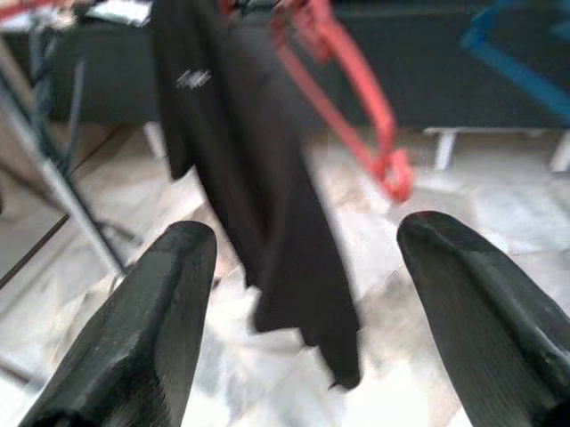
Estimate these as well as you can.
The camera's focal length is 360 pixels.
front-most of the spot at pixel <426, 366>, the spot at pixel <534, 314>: the spot at pixel <534, 314>
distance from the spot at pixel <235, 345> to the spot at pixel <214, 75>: 70.0 cm
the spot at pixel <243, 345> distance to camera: 87.2 cm
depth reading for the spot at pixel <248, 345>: 87.1 cm
